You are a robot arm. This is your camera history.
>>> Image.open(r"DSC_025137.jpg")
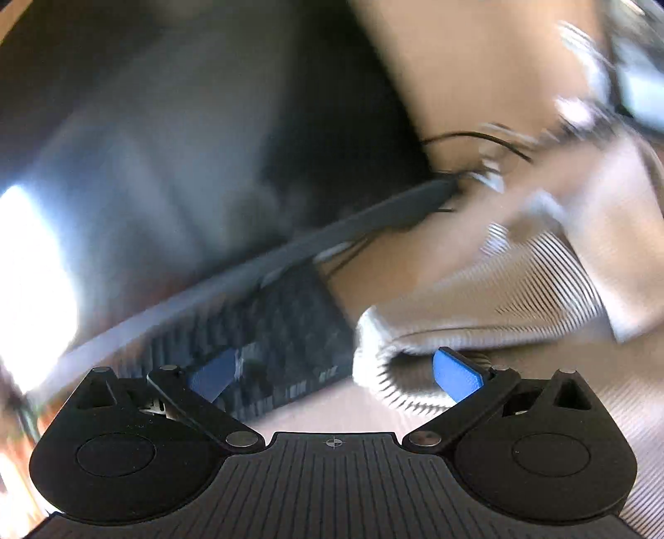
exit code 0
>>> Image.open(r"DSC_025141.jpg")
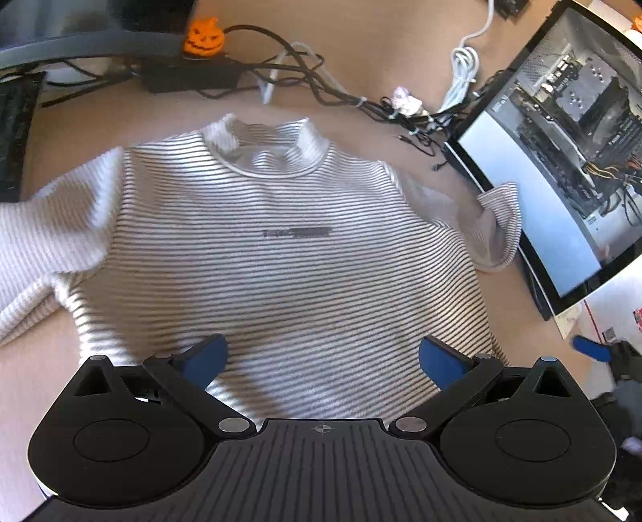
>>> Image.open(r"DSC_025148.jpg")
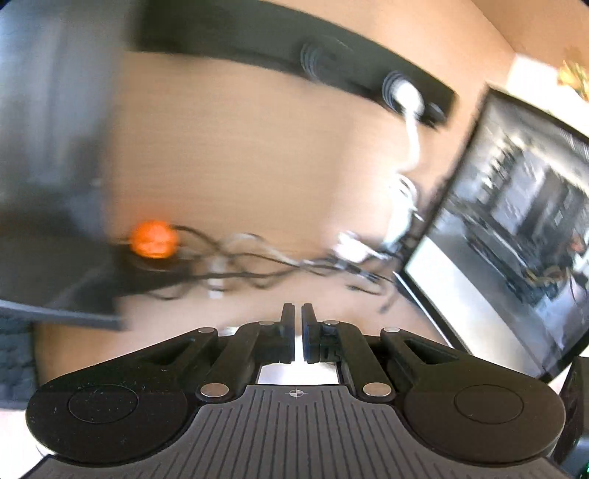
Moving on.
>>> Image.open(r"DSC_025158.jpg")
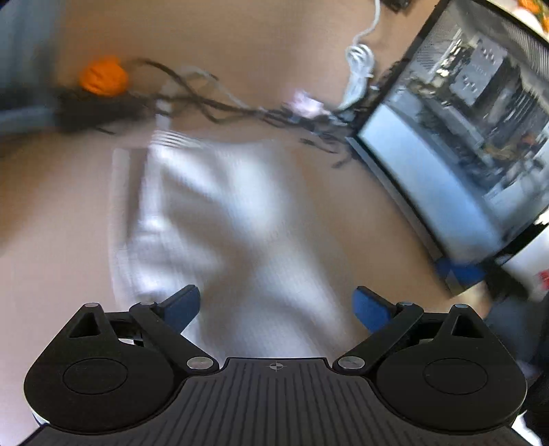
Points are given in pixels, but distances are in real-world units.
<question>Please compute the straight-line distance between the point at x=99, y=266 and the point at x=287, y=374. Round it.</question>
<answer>My estimate is 7 in.</answer>
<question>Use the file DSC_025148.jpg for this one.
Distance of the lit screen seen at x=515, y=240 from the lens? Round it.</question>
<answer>I'd estimate 12 in.</answer>
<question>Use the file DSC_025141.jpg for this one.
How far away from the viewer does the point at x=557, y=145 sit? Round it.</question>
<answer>It's 14 in away.</answer>
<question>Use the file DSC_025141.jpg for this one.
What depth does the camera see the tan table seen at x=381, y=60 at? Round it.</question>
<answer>Approximately 15 in.</answer>
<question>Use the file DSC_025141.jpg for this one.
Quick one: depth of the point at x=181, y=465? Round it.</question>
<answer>2 in, roughly.</answer>
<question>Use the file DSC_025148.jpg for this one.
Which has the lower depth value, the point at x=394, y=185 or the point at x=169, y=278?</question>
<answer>Should be the point at x=169, y=278.</answer>
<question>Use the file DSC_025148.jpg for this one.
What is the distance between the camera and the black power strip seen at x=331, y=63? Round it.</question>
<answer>Close to 11 in.</answer>
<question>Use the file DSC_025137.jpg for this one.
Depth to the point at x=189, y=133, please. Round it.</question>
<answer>About 8 in.</answer>
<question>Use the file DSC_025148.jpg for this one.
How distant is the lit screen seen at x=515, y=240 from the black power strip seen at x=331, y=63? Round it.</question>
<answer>Straight line: 14 in.</answer>
